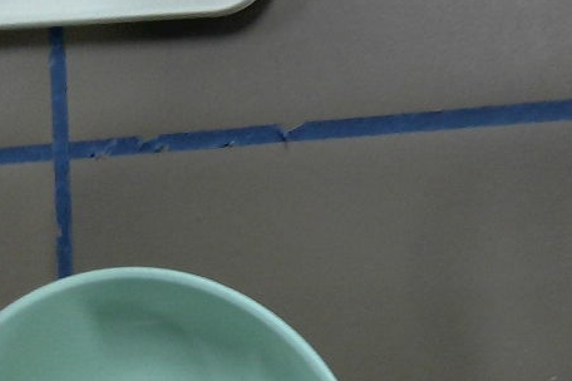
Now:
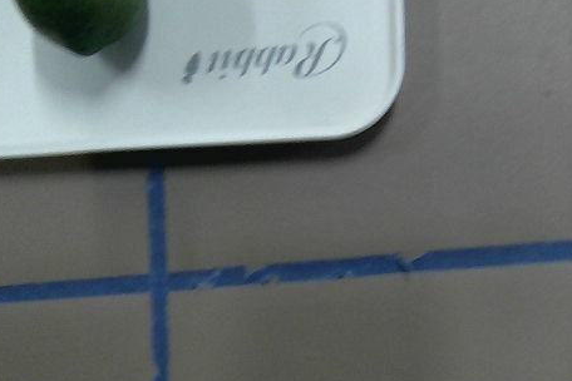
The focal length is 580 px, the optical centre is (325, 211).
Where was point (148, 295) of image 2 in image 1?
[51, 163]
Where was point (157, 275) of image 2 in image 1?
[59, 144]
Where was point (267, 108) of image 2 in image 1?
out of view
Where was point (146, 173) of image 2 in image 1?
[48, 50]
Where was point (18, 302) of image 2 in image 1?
out of view
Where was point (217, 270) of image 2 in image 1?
[114, 139]
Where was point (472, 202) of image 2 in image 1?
[344, 76]
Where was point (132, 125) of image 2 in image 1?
[34, 4]
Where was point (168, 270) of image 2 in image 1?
[69, 140]
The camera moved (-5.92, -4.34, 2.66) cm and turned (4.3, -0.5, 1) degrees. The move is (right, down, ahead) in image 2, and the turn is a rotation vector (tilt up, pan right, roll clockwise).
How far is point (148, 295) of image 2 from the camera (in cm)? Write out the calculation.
In image 1: (51, 163)
Lens distortion: small
With the camera's turn undone = (51, 163) rotated by (-4.3, 0.5, -1) degrees = (58, 211)
Parallax in x = 58 - 148 = -90 px
Pixels from centre = 58 - 325 = -267 px
Depth = (focal length * move right - pixels from centre * move ahead) / parallax = (580 * (-5.92) - (-267) * 2.66) / (-90) = (-3433.6 - (-710.22)) / (-90) = -2723.38 / (-90) = 30.3 cm
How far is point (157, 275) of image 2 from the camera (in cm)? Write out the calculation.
In image 1: (59, 144)
Lens distortion: small
With the camera's turn undone = (59, 144) rotated by (-4.3, 0.5, -1) degrees = (66, 193)
Parallax in x = 66 - 157 = -91 px
Pixels from centre = 66 - 325 = -259 px
Depth = (focal length * move right - pixels from centre * move ahead) / parallax = (580 * (-5.92) - (-259) * 2.66) / (-91) = (-3433.6 - (-688.94)) / (-91) = -2744.66 / (-91) = 30.2 cm
